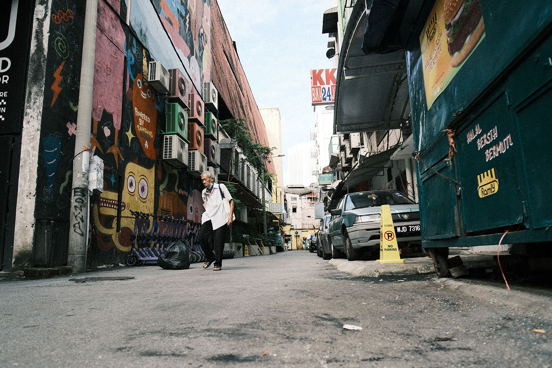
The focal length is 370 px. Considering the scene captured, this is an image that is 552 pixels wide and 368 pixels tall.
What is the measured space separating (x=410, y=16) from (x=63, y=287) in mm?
5383

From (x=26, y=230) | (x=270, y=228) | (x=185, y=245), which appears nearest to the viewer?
(x=26, y=230)

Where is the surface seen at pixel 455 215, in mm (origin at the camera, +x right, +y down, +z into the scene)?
(1727, 301, 3516)

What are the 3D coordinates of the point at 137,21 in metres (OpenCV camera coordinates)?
(-4.03, -4.72, 10.83)

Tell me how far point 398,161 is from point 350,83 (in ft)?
23.8

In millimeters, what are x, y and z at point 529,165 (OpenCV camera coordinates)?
(1636, -116, 2357)

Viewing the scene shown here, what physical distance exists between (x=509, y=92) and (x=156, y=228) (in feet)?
33.2

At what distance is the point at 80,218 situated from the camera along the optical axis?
22.3 ft

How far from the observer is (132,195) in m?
9.96

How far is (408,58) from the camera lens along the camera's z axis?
5061 millimetres

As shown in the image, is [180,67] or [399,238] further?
[180,67]

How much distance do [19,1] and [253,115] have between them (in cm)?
2642

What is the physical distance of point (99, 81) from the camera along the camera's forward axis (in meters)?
8.60

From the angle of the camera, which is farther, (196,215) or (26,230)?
(196,215)

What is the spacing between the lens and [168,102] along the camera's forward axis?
12.9 metres

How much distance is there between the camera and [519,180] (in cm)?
248

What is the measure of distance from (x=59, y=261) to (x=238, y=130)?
15364mm

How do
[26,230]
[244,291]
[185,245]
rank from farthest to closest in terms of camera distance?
[185,245], [26,230], [244,291]

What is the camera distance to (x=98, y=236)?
814cm

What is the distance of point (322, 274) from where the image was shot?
5684mm

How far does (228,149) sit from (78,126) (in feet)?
39.2

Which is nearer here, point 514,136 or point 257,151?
point 514,136

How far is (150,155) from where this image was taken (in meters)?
11.4
